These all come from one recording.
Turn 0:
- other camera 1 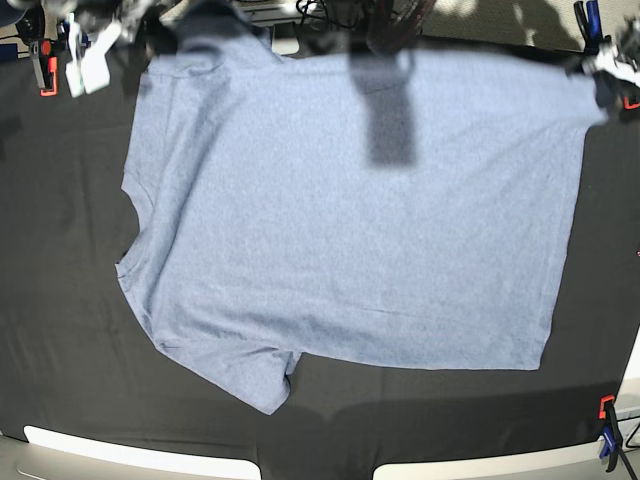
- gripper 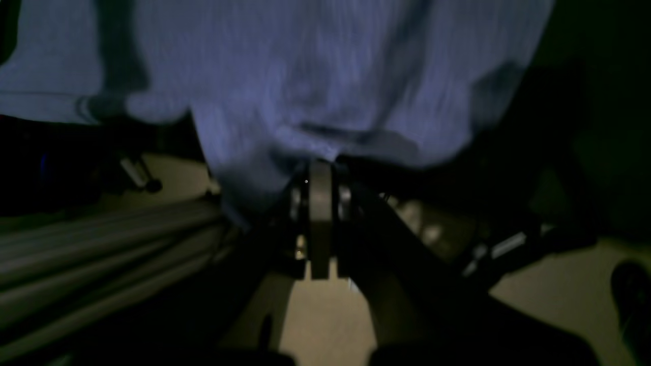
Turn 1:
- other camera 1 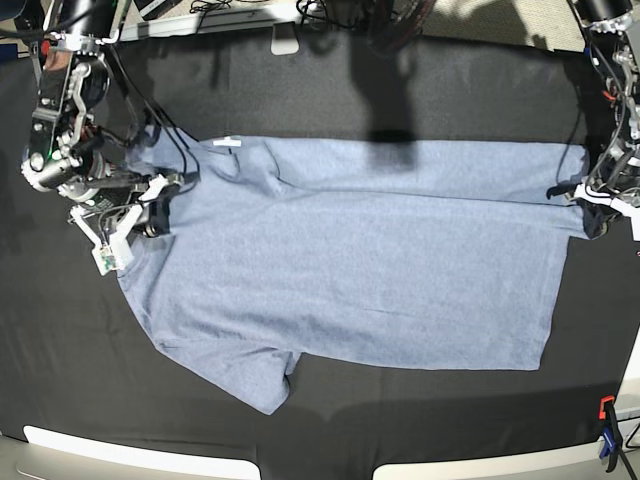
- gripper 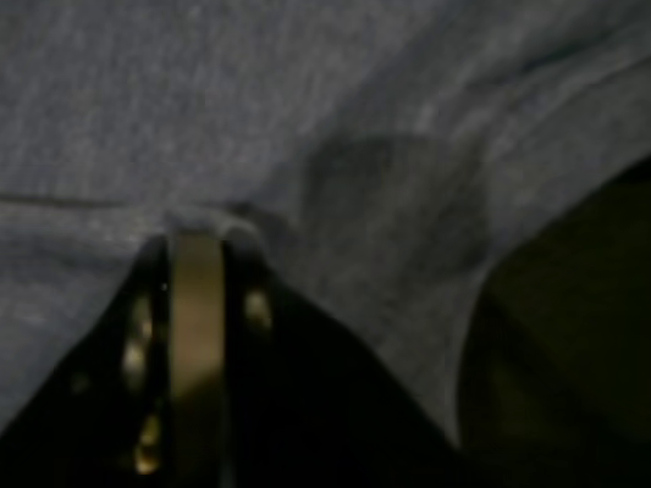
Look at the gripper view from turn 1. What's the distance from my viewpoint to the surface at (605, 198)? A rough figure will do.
Roughly 19 centimetres.

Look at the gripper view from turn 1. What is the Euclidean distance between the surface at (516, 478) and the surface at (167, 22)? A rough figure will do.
I'd say 15 centimetres.

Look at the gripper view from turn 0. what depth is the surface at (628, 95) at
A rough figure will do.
13 centimetres from the camera.

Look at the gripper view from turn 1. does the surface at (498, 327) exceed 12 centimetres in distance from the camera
yep

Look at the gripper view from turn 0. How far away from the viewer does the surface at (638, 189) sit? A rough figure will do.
About 13 centimetres from the camera.

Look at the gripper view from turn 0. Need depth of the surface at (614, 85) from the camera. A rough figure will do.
Around 13 centimetres.

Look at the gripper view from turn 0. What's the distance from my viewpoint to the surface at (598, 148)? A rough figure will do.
Close to 14 centimetres.

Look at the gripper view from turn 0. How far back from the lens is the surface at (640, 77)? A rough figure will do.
13 centimetres.

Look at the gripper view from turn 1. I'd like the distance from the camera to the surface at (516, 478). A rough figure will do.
The surface at (516, 478) sits about 17 centimetres away.

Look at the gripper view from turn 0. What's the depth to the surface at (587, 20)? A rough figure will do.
13 centimetres from the camera.

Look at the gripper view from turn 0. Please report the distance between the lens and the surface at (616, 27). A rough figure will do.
Close to 13 centimetres.

